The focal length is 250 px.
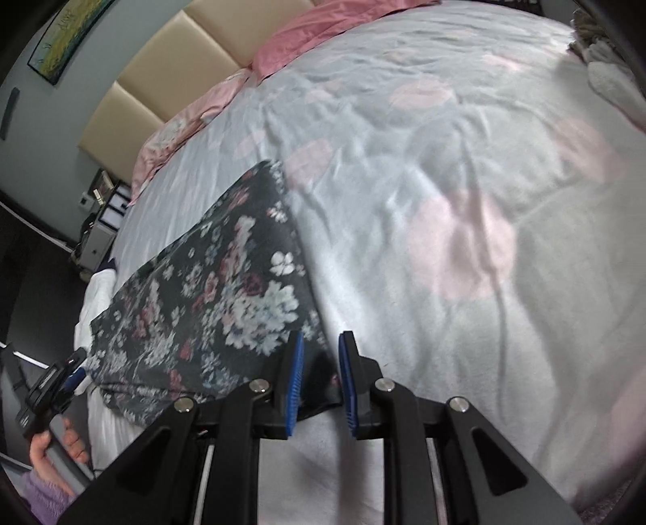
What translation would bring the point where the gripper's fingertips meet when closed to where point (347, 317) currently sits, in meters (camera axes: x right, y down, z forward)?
(0.015, -0.010, 0.017)

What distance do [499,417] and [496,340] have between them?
0.130 feet

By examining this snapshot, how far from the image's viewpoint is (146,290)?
243mm

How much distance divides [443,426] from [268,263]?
0.133 m

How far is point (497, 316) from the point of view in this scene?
100 millimetres

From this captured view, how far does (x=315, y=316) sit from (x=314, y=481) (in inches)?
4.23

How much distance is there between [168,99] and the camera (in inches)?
30.97

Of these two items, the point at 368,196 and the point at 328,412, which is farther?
the point at 368,196

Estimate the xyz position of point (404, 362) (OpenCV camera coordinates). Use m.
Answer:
(0.044, 0.047, 0.118)

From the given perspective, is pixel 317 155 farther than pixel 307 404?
Yes

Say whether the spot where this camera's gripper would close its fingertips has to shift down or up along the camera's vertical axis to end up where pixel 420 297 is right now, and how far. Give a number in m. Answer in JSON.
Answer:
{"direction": "up", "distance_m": 0.023}

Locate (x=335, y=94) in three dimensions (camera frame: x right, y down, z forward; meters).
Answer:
(0.021, -0.251, 0.283)

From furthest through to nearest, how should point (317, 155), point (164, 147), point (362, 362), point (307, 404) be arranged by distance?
point (164, 147) → point (317, 155) → point (307, 404) → point (362, 362)

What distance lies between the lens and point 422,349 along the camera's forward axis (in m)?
0.116

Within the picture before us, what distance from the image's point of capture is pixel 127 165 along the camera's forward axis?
952mm

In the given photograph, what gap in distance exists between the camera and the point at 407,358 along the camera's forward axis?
118 mm

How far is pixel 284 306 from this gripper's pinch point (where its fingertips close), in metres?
0.032

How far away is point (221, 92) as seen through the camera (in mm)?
657

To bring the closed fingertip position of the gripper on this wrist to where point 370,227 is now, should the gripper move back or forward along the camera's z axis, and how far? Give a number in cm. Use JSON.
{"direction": "forward", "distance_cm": 3.4}

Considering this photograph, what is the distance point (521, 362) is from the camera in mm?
84

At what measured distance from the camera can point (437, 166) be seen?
15.2 cm

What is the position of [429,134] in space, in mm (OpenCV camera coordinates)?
(91, -115, 168)

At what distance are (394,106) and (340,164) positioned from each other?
0.095m

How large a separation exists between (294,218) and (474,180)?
0.146 metres

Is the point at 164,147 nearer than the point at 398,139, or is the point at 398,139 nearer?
the point at 398,139

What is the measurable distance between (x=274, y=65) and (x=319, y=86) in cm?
42.6

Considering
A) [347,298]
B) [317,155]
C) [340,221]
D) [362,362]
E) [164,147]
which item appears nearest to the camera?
[362,362]
